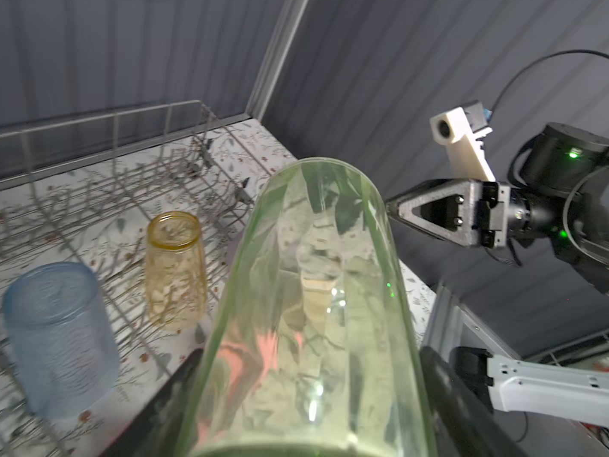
**Question:** Length of the blue cup at column 60, row 332 (longest side) (centimetres)? A rough figure will do. Just the number.
**Answer:** 15

**Question:** What depth would a depth sensor at the camera report for the blue cup at column 60, row 332 (centimetres)? A rough figure will do. Just the number.
**Answer:** 24

